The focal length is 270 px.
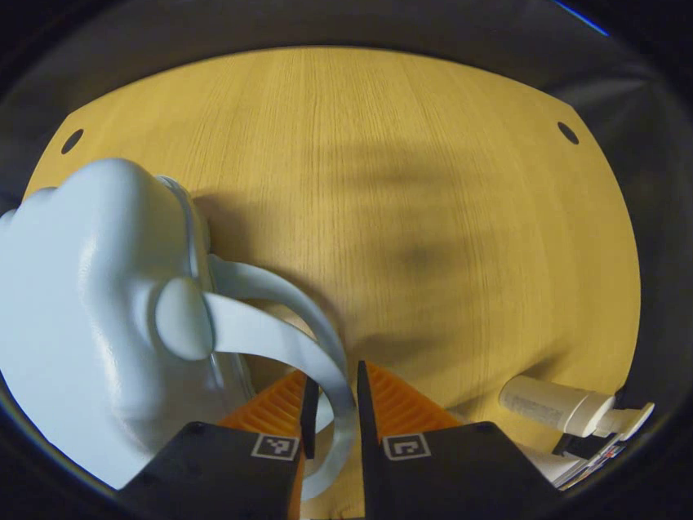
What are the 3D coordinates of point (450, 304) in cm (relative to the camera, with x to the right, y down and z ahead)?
(9.1, 4.5, 21.4)

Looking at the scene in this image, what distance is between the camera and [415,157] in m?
0.24

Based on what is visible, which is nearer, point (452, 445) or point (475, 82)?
point (452, 445)

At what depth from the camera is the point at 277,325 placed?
3.90 inches

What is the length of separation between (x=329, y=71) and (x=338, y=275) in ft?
0.93

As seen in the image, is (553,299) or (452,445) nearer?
(452,445)

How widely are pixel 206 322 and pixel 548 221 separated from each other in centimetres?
36.1

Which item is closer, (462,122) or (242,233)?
(242,233)

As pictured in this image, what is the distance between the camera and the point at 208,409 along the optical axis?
89 millimetres

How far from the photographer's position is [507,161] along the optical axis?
25.7cm

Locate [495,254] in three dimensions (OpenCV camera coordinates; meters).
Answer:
(0.147, -0.007, 0.229)

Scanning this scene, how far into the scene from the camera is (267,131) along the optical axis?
0.22 metres

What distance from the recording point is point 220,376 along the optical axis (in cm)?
10.0

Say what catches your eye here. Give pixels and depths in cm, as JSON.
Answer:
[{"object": "wooden table", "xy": [404, 166], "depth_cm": 23.3}]

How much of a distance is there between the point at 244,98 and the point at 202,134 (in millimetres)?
69

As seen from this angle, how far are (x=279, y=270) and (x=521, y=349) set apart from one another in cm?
26.3

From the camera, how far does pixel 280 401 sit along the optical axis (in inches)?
3.63

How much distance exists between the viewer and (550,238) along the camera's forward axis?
0.821 ft
